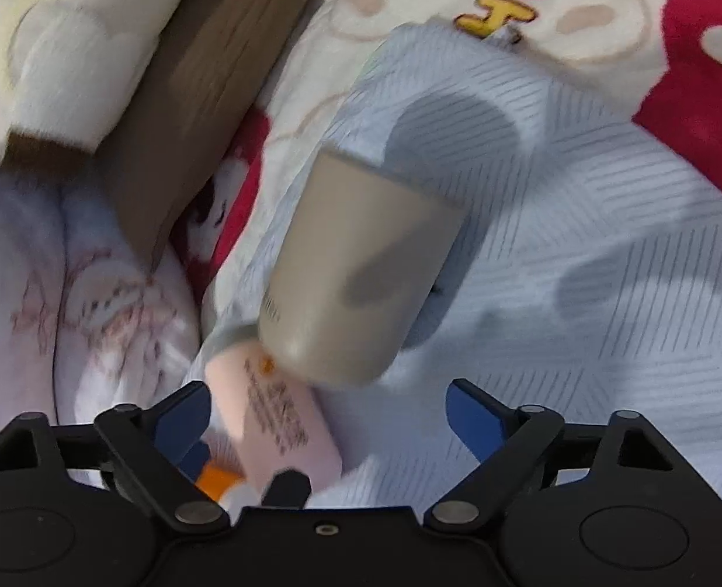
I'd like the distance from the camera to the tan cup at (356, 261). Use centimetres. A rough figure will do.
18 cm
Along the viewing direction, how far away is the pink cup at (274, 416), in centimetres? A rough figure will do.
24 cm
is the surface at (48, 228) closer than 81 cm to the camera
yes
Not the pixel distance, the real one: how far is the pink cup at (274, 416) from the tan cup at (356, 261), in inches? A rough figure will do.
5 in
